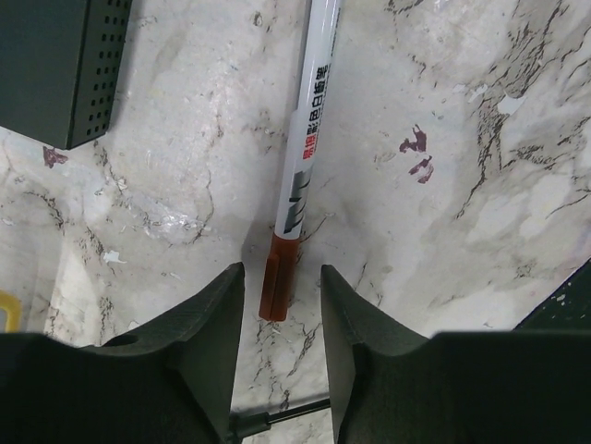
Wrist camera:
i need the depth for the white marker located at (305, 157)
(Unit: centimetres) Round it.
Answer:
approximately 13 centimetres
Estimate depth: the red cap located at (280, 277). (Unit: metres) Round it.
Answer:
approximately 0.15 metres
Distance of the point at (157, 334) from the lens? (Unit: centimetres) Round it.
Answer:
approximately 8 centimetres
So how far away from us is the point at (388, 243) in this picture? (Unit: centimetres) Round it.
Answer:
approximately 15 centimetres
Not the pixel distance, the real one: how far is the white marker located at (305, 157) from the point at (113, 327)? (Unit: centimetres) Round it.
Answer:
approximately 13 centimetres
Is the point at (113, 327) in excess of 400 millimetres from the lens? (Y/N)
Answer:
N
